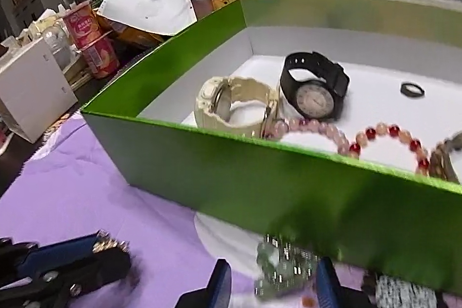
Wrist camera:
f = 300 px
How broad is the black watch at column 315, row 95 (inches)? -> 2.0 inches.
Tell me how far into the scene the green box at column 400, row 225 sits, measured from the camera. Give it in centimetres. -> 10.2 centimetres.
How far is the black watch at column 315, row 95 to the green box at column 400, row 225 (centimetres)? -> 13.0 centimetres.
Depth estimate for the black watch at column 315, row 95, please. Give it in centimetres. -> 20.4 centimetres.
